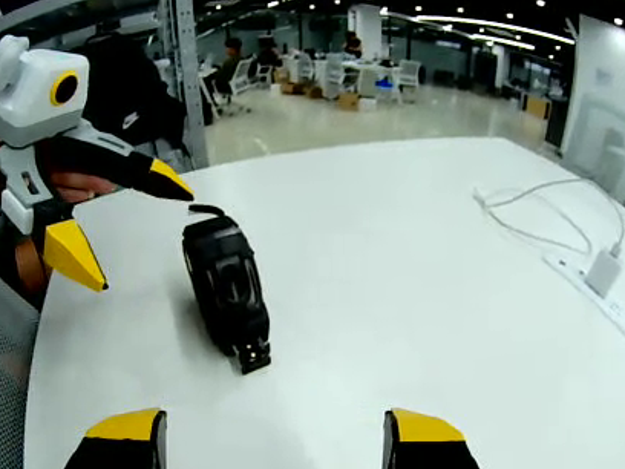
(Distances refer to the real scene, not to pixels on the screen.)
Report the point-to-point distance between point 259,295 and point 353,186. No need to be exact. 0.30 metres
Report the point-to-point distance between point 452,91 and point 426,305. No need to be exact. 5.72 metres
Report the point-to-point distance between point 471,19 and point 547,328. No need to be exact. 6.14 metres
In this image, is point 192,310 over 0.6 metres away from the camera? no
Compared to point 353,186, how much farther from the lens is point 471,19? No need to be exact. 3.78 metres
the depth at point 259,295? No need to be exact. 0.23 metres
Point 547,328 — depth? No need to be exact. 0.25 metres
